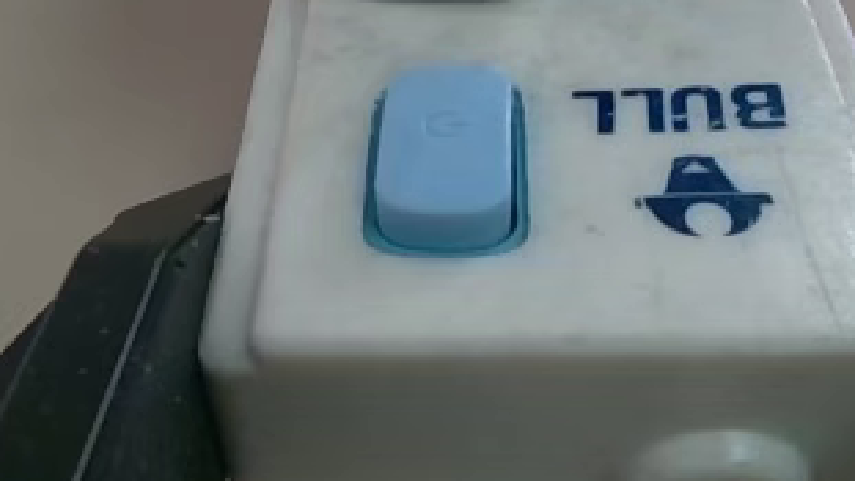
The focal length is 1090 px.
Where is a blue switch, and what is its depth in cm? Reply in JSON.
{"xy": [446, 119], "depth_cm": 9.1}
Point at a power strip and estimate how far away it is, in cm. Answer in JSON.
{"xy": [710, 303], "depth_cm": 8.0}
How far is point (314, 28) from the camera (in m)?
0.108
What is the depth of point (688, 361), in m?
0.078
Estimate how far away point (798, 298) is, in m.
0.080
